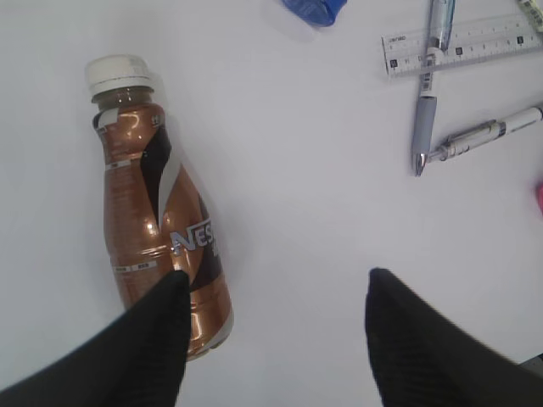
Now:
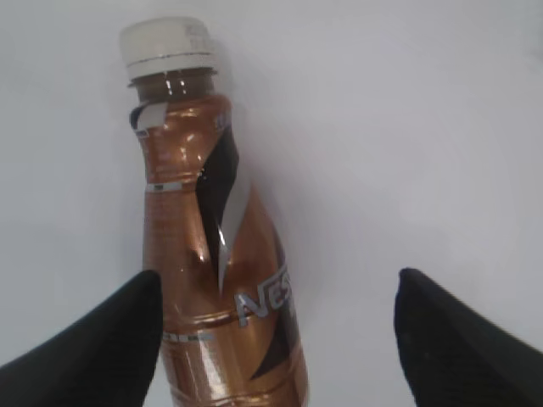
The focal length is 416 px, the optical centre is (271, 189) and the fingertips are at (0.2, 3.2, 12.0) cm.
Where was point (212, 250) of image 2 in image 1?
[153, 204]
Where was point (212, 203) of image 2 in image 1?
[152, 173]
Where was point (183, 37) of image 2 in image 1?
[128, 66]
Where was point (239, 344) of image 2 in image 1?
[175, 267]
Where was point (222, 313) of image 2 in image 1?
[162, 247]
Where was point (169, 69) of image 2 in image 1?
[119, 87]
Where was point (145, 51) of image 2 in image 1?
[103, 75]
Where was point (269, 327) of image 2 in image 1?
[196, 258]
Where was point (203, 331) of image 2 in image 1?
[149, 260]
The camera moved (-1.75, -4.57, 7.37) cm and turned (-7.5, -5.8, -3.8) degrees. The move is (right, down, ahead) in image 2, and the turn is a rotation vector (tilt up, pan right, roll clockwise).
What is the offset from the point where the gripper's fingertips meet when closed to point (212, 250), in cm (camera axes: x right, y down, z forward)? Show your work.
Same point in image 1: (153, 204)
Lens distortion: small
Without the rotation = (153, 204) rotated by (7.5, 5.8, 3.8) degrees = (198, 143)
Disparity in y = 143 - 250 = -107 px
Pixels from centre = 143 - 189 = -46 px
Depth = (focal length * move down - pixels from centre * move ahead) / disparity = (416 * (-4.57) - (-46) * 7.37) / (-107) = (-1901.12 - (-339.02)) / (-107) = -1562.1 / (-107) = 14.6 cm
Right of the camera = (x - centre x) * depth / focal length = (212 - 271) * 14.6 / 416 = -2.1 cm
Down from the camera = (y - centre y) * depth / focal length = (250 - 189) * 14.6 / 416 = 2.1 cm
Offset = (right, down, depth) - fingertips = (-2.1, 2.1, 14.6) - (0.2, 3.2, 12.0) = (-2.3, -1.1, 2.6) cm
Between the fingers? no
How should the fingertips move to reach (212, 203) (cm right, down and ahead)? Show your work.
Same point in image 1: (152, 173)
Lens distortion: small
Without the rotation = (152, 173) rotated by (7.5, 5.8, 3.8) degrees = (198, 112)
Disparity in y = 112 - 203 = -91 px
Pixels from centre = 112 - 189 = -77 px
Depth = (focal length * move down - pixels from centre * move ahead) / disparity = (416 * (-4.57) - (-77) * 7.37) / (-91) = (-1901.12 - (-567.49)) / (-91) = -1333.63 / (-91) = 14.7 cm
Right of the camera = (x - centre x) * depth / focal length = (212 - 271) * 14.7 / 416 = -2.1 cm
Down from the camera = (y - centre y) * depth / focal length = (203 - 189) * 14.7 / 416 = 0.5 cm
Offset = (right, down, depth) - fingertips = (-2.1, 0.5, 14.7) - (0.2, 3.2, 12.0) = (-2.3, -2.7, 2.7) cm
Between the fingers? no
